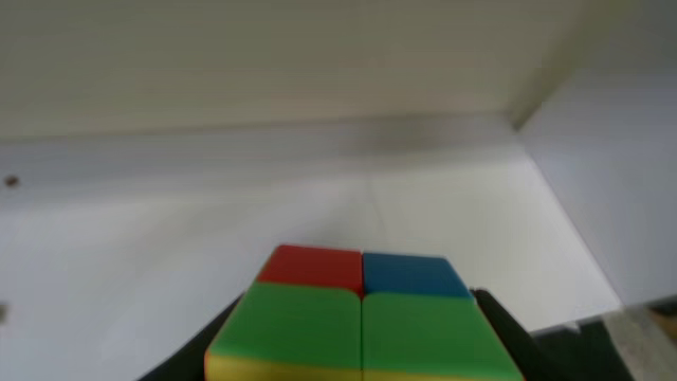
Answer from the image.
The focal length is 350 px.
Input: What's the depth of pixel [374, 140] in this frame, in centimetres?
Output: 30.9
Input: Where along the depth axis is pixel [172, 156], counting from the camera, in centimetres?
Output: 26.5
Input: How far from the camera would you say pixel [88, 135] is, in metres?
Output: 0.255
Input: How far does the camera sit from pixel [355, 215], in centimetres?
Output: 26.5
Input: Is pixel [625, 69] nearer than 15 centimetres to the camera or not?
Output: no
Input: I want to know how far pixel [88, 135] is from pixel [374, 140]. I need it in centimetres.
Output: 22.5
